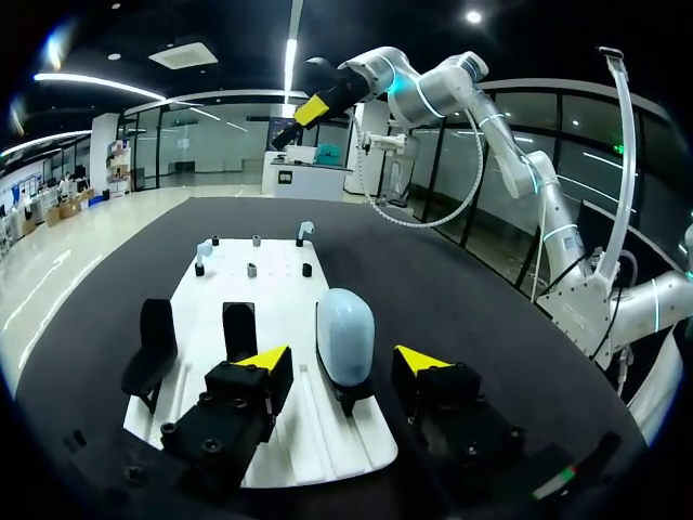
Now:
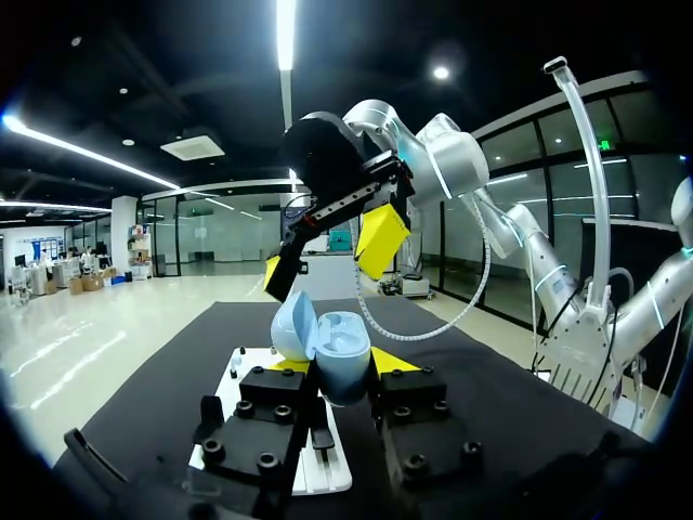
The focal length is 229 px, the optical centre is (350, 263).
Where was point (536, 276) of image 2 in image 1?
[548, 226]
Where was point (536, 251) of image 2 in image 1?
[551, 201]
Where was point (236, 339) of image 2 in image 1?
[210, 232]
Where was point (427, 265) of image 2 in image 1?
[413, 196]
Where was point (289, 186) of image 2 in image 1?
[282, 98]
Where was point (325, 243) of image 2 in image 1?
[312, 155]
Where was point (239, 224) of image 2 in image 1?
[224, 135]
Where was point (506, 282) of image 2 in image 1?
[489, 233]
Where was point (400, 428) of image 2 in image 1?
on the gripper
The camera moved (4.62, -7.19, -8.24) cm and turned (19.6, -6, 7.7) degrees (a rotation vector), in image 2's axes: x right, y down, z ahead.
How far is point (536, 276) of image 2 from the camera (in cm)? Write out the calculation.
In image 1: (548, 226)
Lens distortion: too large to triangulate
Depth by eye ≈ 47.9 cm
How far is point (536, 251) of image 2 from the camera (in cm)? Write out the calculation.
In image 1: (551, 201)
Lens distortion: too large to triangulate
Depth by eye ≈ 48.3 cm
